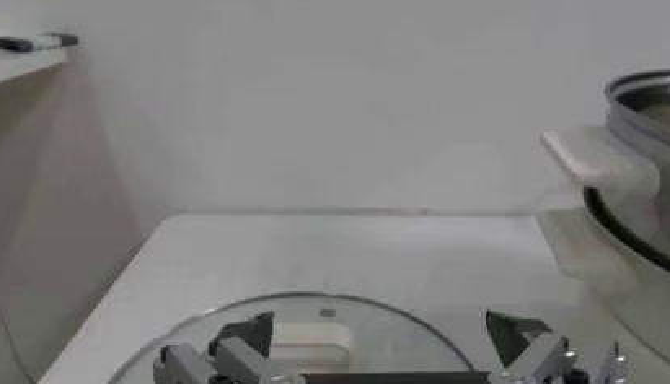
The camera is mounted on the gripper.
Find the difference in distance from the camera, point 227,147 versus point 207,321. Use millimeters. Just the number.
188
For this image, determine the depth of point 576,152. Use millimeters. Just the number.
315
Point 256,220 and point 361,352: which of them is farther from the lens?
point 256,220
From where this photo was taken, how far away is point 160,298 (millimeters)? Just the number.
519
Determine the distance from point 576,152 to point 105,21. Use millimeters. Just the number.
540
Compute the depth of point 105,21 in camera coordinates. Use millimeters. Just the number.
623
